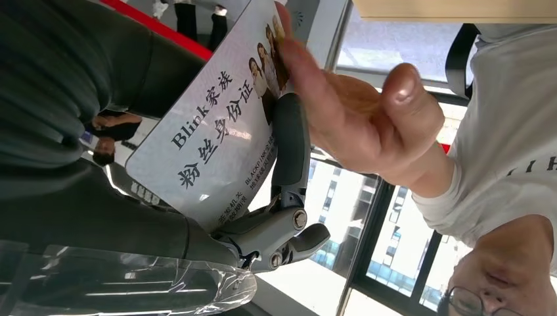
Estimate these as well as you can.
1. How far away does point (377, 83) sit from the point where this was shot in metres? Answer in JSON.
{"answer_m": 3.13}
